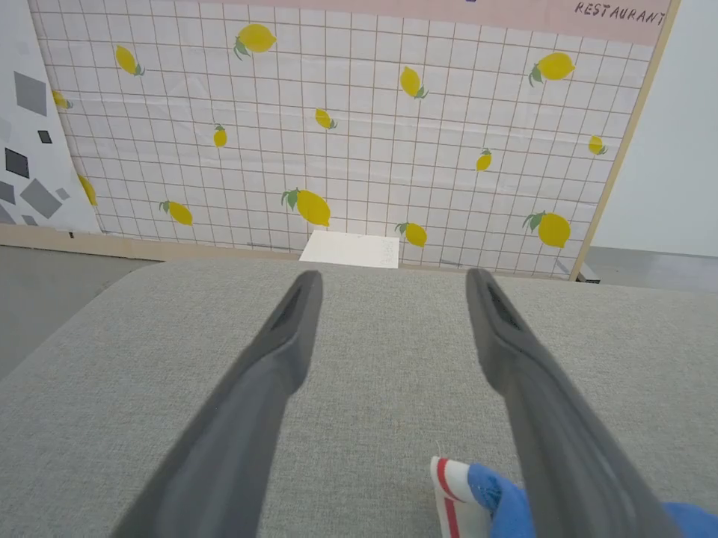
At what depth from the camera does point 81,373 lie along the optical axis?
0.278 meters

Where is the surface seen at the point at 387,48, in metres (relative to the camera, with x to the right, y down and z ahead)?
(0.054, -0.434, 0.693)

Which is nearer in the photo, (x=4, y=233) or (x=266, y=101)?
(x=266, y=101)

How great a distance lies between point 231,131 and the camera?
81.5 centimetres

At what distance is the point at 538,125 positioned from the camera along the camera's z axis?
0.738 m

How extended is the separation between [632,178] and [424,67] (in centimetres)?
68.6

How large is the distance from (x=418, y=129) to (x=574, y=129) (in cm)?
33.4

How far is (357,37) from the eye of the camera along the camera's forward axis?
2.252 ft

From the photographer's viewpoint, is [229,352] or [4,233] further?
[4,233]

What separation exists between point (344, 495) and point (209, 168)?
838mm

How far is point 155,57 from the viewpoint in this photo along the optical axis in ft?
2.440

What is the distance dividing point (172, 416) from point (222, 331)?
0.082 m

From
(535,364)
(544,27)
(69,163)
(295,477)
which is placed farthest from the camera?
(69,163)

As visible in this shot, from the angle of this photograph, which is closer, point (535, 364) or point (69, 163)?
point (535, 364)

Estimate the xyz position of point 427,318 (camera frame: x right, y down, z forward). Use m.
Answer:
(0.062, 0.044, 0.327)

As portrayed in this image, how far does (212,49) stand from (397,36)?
1.221ft

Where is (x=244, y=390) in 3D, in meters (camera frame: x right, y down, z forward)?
(-0.023, 0.024, 0.074)

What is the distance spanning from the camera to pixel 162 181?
901 millimetres

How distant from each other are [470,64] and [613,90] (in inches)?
11.83

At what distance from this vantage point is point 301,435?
0.228 meters

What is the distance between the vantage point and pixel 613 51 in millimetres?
651

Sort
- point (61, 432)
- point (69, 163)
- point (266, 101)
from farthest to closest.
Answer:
point (69, 163), point (266, 101), point (61, 432)

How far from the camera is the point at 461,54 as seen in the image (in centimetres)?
68.6
